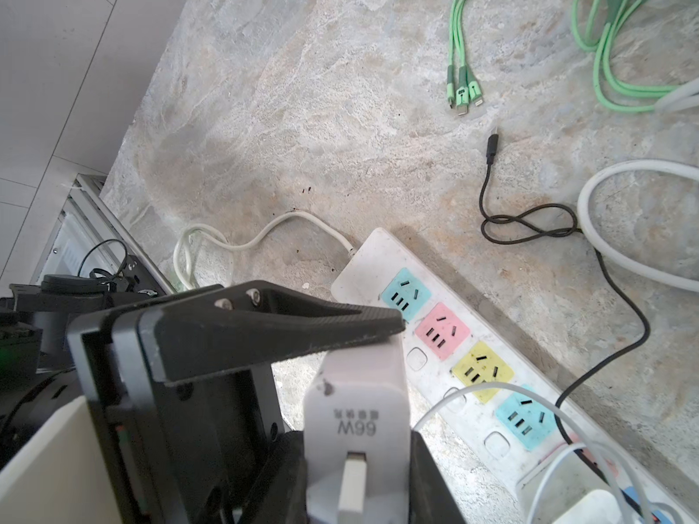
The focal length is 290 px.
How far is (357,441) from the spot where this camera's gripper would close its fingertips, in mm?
23

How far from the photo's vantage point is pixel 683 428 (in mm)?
194

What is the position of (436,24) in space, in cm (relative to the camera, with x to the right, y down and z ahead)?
(8.7, -22.0, 30.7)

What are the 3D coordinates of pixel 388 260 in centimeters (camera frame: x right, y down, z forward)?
(3.5, 0.0, 26.7)

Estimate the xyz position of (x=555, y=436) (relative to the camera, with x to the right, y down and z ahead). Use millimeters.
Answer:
(150, 118, 200)

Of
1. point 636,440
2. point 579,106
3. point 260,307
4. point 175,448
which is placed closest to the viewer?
point 175,448

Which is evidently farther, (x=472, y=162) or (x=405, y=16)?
(x=405, y=16)

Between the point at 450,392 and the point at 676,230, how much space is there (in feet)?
0.660

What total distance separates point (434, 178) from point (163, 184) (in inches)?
15.53

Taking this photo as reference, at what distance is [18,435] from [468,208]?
305mm

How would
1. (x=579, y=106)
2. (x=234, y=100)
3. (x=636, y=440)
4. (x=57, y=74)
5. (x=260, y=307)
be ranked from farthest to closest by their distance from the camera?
1. (x=57, y=74)
2. (x=234, y=100)
3. (x=579, y=106)
4. (x=636, y=440)
5. (x=260, y=307)

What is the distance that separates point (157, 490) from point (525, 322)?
0.260 m

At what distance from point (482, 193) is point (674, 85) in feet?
0.475

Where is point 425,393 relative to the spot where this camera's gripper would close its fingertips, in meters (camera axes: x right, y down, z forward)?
(0.062, 0.048, 0.149)

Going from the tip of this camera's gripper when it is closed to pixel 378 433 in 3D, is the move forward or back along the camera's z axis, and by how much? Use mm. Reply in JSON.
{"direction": "back", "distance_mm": 19}

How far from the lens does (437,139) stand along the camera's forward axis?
29.2cm

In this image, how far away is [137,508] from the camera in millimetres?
89

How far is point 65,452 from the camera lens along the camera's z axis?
0.080m

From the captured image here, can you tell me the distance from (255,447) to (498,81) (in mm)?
327

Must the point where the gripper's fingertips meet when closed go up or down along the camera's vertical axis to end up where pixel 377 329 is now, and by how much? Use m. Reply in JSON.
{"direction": "up", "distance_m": 0.035}

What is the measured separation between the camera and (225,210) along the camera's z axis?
39.8 cm

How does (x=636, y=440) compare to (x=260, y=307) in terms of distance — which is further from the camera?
(x=636, y=440)

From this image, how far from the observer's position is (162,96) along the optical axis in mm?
475

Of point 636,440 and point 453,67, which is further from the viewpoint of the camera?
point 453,67

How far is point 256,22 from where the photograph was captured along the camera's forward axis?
16.11 inches

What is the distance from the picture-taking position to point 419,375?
0.243 m

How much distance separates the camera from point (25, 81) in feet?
1.485
